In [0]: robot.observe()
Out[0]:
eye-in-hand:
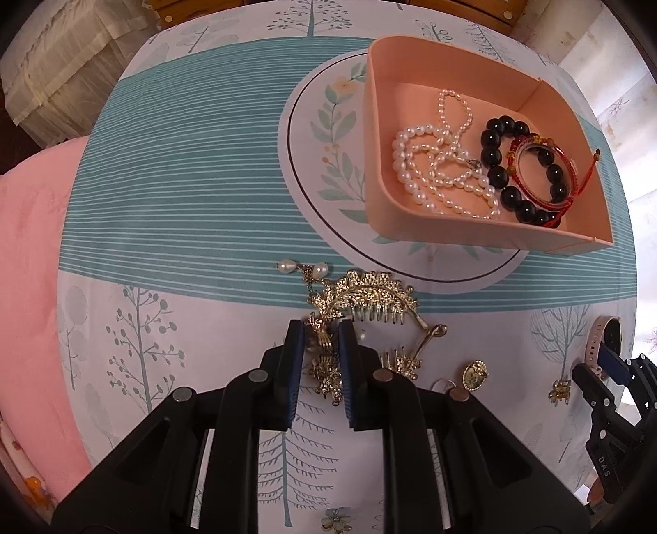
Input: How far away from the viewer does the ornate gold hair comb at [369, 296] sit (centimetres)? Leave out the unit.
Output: 13.0
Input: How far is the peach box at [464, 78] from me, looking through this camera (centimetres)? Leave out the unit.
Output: 13.1
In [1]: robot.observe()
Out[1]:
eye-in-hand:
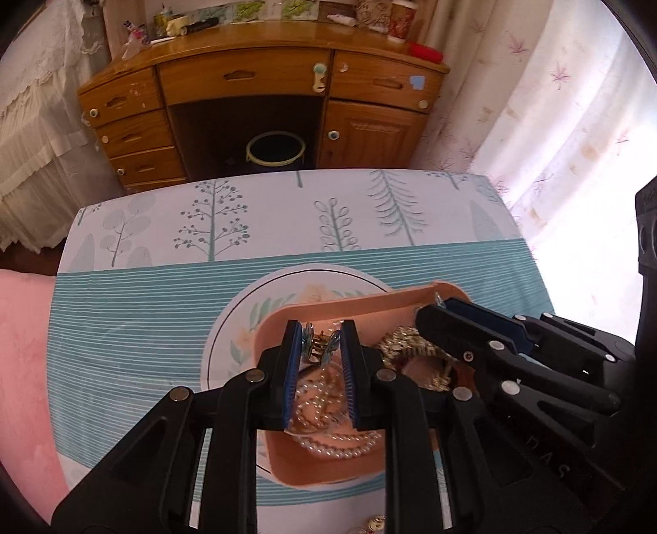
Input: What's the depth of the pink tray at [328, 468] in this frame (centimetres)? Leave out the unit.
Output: 14.1
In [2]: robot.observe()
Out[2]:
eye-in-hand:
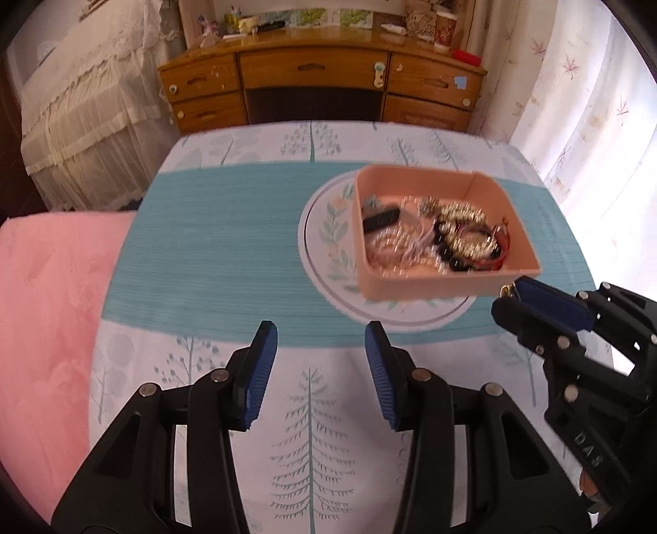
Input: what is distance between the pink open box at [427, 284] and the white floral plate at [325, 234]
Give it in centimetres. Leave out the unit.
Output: 11.3
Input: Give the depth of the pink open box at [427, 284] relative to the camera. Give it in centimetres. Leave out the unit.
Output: 18.4
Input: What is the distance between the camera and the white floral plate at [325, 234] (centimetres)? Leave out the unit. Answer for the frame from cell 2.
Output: 25.2
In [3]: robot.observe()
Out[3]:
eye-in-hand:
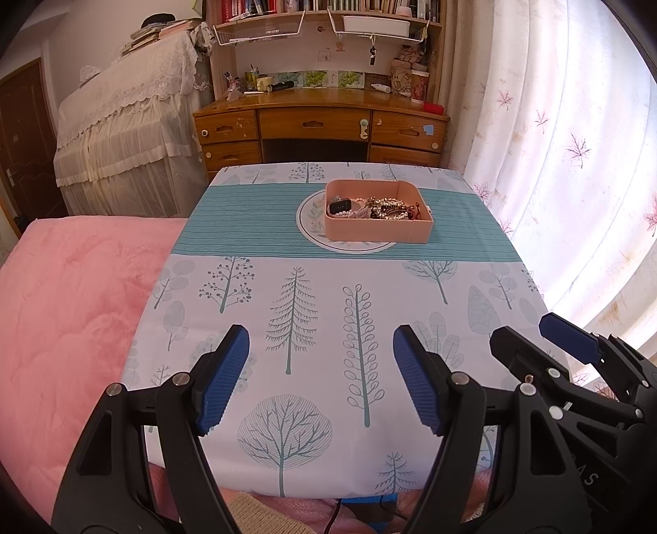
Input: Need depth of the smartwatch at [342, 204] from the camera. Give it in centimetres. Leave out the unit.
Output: 45.9
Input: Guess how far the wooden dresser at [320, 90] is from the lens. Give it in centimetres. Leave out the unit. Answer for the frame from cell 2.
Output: 73.2
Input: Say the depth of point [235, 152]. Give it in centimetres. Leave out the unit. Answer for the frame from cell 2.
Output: 33.3
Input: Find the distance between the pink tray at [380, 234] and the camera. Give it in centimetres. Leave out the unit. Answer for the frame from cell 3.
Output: 40.6
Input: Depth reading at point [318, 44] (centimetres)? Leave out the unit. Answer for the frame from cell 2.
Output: 58.0
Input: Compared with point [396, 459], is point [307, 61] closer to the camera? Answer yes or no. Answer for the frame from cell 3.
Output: No
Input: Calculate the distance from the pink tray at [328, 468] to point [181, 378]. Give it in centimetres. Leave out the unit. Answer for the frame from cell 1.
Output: 14.1
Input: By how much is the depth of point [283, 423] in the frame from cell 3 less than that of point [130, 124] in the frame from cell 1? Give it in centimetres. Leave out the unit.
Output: 34.6
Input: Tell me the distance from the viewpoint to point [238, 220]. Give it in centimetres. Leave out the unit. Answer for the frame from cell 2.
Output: 26.3
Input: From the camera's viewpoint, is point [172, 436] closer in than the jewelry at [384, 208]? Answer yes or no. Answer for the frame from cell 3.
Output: Yes
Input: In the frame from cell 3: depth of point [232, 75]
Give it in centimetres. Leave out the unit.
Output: 117.0
